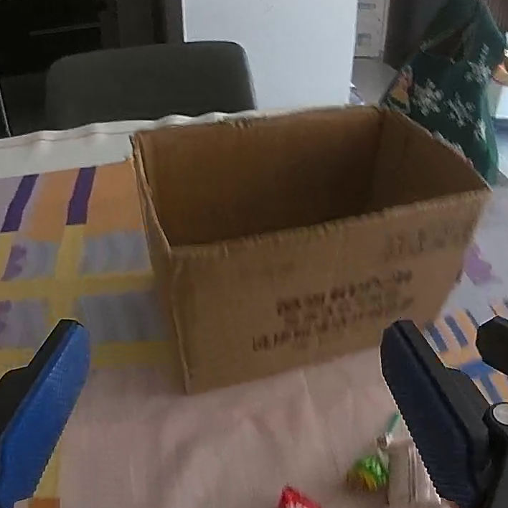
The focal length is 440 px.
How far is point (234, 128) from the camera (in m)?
0.35
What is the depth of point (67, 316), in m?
0.37
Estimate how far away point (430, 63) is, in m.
0.42
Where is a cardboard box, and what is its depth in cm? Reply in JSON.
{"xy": [313, 252], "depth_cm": 24.9}
